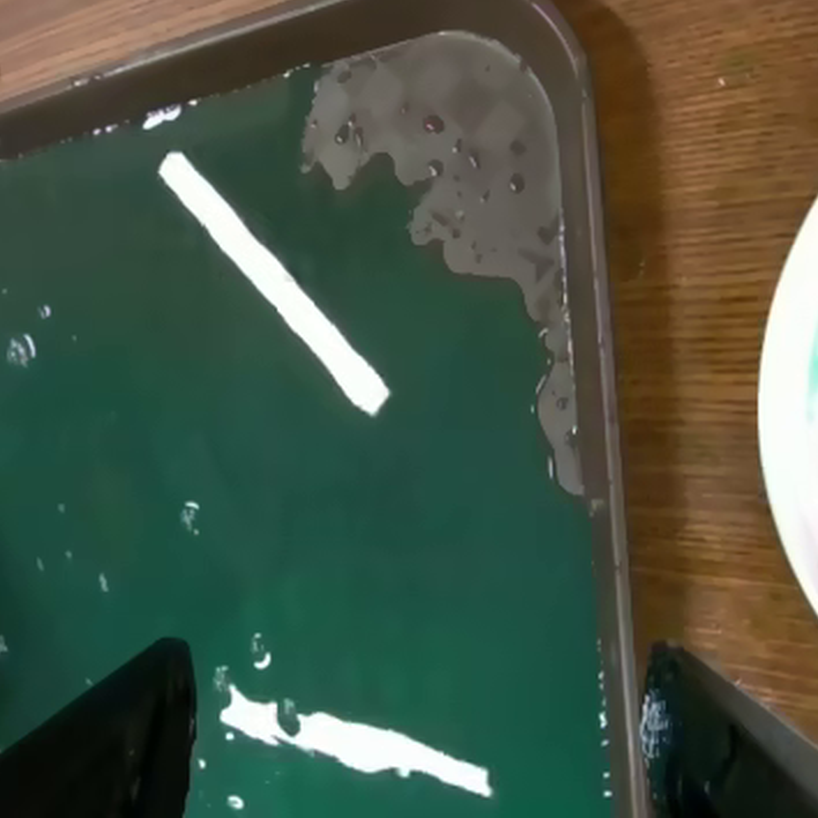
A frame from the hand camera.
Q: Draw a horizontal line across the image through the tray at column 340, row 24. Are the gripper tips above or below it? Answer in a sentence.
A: The gripper tips appear below the tray at column 340, row 24 in the image.
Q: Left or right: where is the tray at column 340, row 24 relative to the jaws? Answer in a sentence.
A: Horizontally, the tray at column 340, row 24 is offset from the gripper to the left.
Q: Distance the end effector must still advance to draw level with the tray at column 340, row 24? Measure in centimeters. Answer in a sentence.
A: Measured along the approach axis, the fingertips are short of the tray at column 340, row 24 by 17 centimeters.
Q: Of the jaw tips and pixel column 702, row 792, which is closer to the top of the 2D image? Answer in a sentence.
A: The jaw tips are closer to the top edge than pixel column 702, row 792.
